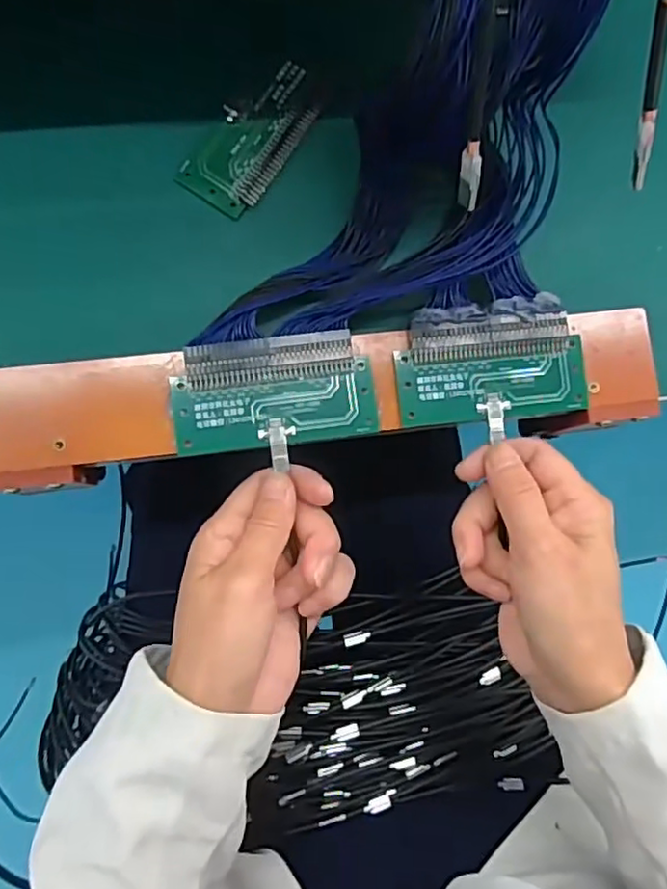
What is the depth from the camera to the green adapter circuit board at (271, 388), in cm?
30.5
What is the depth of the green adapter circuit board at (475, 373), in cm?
31.6
